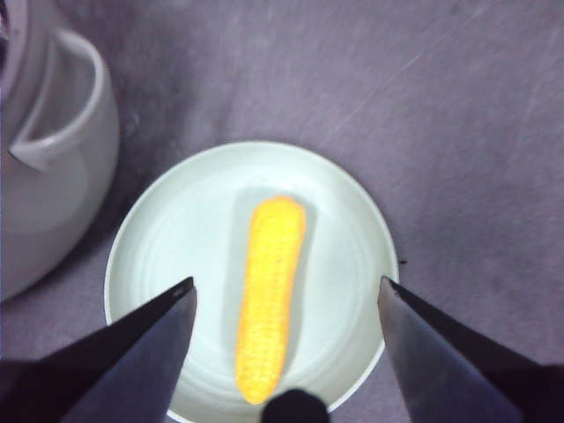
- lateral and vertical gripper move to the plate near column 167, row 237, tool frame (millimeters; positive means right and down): -91, 55
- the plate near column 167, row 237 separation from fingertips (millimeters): 190
